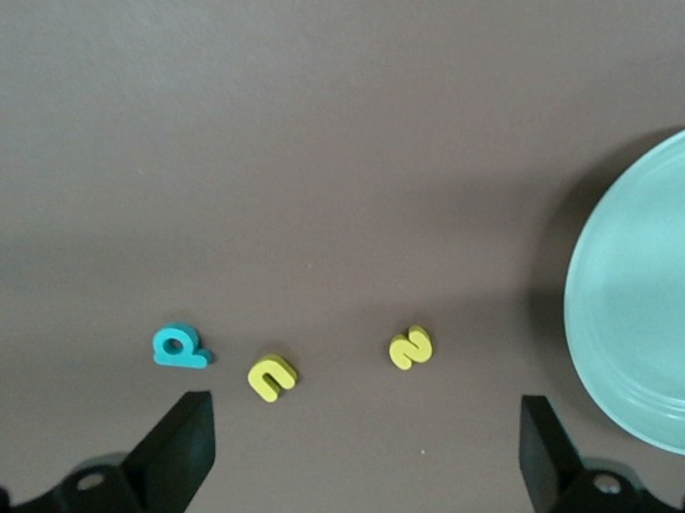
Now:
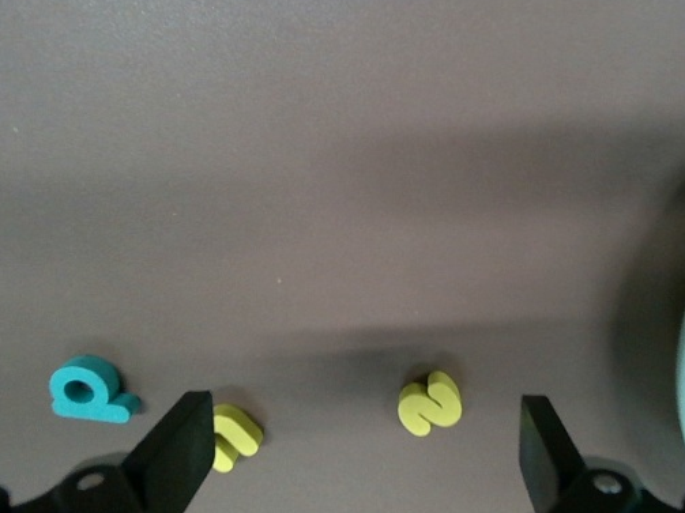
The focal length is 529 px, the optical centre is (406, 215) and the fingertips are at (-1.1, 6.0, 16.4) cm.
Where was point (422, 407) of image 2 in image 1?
[405, 349]
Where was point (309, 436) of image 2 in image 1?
[329, 373]
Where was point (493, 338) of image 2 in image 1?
[451, 300]
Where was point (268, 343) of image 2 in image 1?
[301, 311]
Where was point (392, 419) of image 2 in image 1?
[386, 358]
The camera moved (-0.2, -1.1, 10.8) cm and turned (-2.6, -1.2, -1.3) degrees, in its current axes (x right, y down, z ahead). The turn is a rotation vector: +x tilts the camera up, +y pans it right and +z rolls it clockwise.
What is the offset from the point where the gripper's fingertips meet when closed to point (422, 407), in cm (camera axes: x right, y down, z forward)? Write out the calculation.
Match in image 1: (405, 349)
Lens distortion: small
With the camera's turn undone = (405, 349) rotated by (2.6, 1.2, 1.3) degrees = (413, 324)
Disparity in y = 324 - 407 = -83 px
Pixels from centre = 324 - 215 = 109 px
Depth = (focal length * move down - pixels from centre * move ahead) / disparity = (529 * (-1.1) - 109 * 10.8) / (-83) = (-581.9 - 1177.2) / (-83) = -1759.1 / (-83) = 21.2 cm
Right of the camera = (x - centre x) * depth / focal length = (422 - 406) * 21.2 / 529 = 0.6 cm
Down from the camera = (y - centre y) * depth / focal length = (407 - 215) * 21.2 / 529 = 7.7 cm
Offset = (right, down, depth) - fingertips = (0.6, 7.7, 21.2) - (-1.1, 6.0, 16.4) = (1.7, 1.7, 4.8) cm
Is that point where the fingertips would close? no
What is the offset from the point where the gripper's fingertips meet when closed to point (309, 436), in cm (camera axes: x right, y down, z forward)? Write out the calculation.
Match in image 1: (329, 373)
Lens distortion: small
With the camera's turn undone = (329, 373) rotated by (2.6, 1.2, 1.3) degrees = (338, 345)
Disparity in y = 345 - 436 = -91 px
Pixels from centre = 345 - 215 = 130 px
Depth = (focal length * move down - pixels from centre * move ahead) / disparity = (529 * (-1.1) - 130 * 10.8) / (-91) = (-581.9 - 1404) / (-91) = -1985.9 / (-91) = 21.8 cm
Right of the camera = (x - centre x) * depth / focal length = (309 - 406) * 21.8 / 529 = -4.0 cm
Down from the camera = (y - centre y) * depth / focal length = (436 - 215) * 21.8 / 529 = 9.1 cm
Offset = (right, down, depth) - fingertips = (-4.0, 9.1, 21.8) - (-1.1, 6.0, 16.4) = (-2.9, 3.1, 5.4) cm
Is that point where the fingertips would close? no
